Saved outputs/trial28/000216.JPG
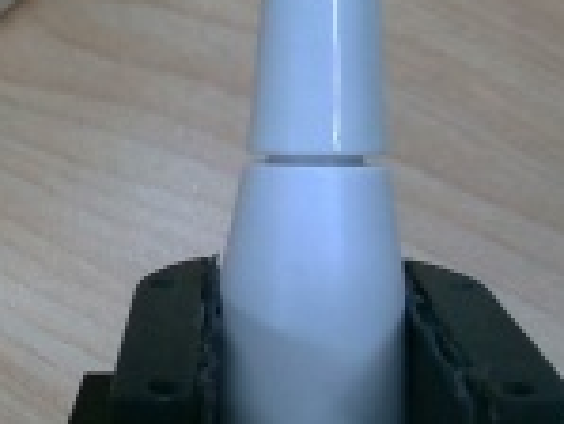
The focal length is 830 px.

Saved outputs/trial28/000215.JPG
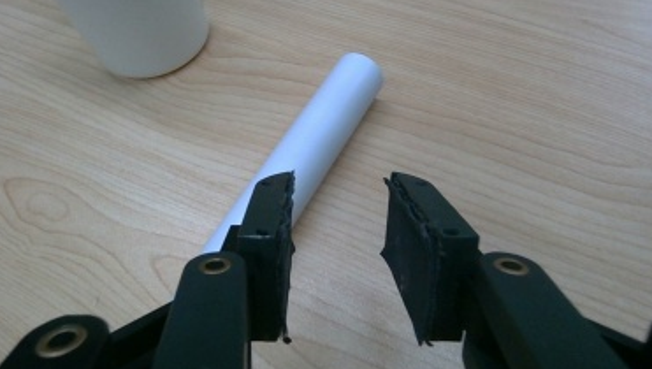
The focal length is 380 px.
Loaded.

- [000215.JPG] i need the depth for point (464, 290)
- Estimated at 3.0 in.
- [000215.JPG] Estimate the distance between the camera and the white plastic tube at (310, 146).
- Estimated at 6.3 in.
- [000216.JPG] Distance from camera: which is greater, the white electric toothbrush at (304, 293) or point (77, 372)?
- Probably point (77, 372).
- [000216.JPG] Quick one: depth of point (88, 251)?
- Approximately 6.4 in.
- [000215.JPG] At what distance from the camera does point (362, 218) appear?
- Looks like 6.5 in.
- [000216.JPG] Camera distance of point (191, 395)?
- I'd estimate 2.9 in.
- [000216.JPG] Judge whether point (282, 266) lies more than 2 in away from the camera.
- yep
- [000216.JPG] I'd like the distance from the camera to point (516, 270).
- Somewhere near 6.2 in.
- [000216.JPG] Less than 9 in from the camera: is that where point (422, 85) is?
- yep
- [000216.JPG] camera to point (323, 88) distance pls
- About 3.6 in.
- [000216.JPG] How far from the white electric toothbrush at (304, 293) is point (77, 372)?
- Just about 3.2 in.
